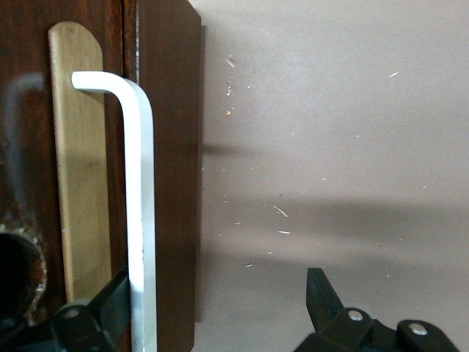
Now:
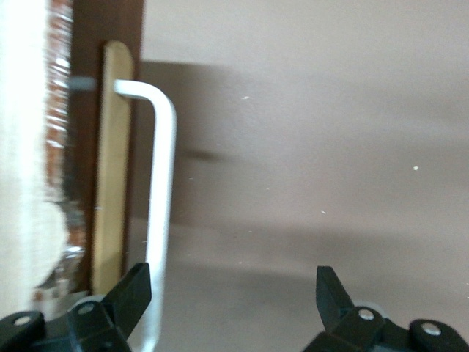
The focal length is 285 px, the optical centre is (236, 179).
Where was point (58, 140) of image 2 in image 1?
moved
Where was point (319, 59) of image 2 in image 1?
out of view
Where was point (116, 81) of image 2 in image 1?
moved
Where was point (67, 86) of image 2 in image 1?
moved
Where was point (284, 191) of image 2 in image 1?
[451, 185]
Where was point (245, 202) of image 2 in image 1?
[397, 200]
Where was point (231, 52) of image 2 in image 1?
[377, 11]
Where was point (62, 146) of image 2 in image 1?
moved
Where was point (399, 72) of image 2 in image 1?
out of view
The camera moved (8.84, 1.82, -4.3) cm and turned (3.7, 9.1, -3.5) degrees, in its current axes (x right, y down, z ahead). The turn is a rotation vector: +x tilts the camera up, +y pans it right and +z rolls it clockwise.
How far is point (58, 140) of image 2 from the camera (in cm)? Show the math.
In image 1: it moved, so can't triangulate
Depth ≈ 12.6 cm
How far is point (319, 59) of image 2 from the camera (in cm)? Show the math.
In image 1: out of view, so can't triangulate
Depth ≈ 28.9 cm
